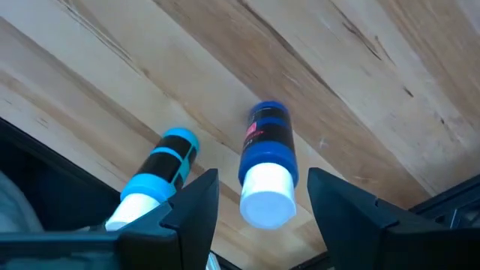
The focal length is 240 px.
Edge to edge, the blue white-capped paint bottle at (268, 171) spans 3.0 centimeters.
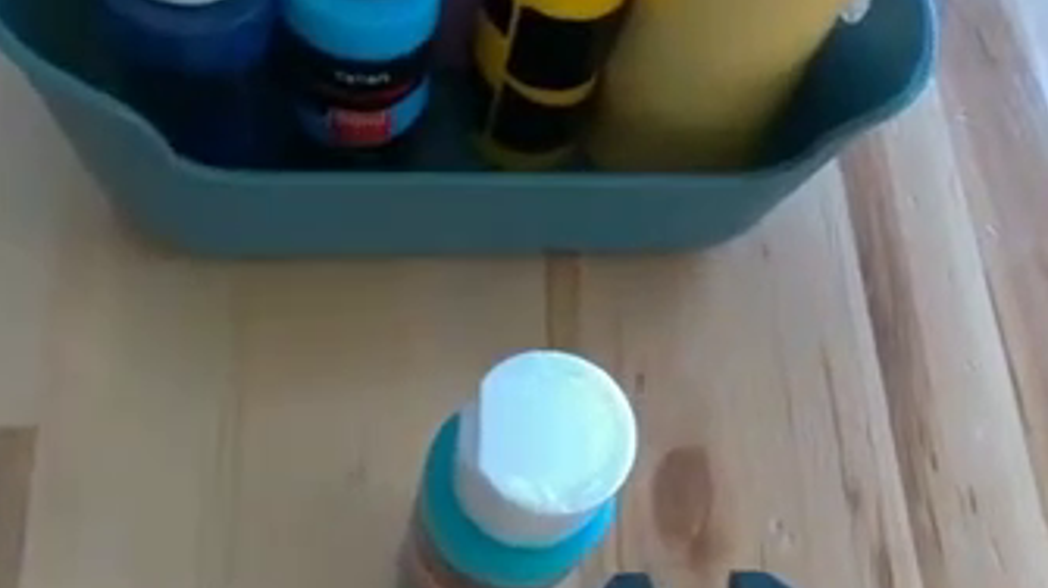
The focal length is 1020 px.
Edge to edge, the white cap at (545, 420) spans 3.1 centimeters.
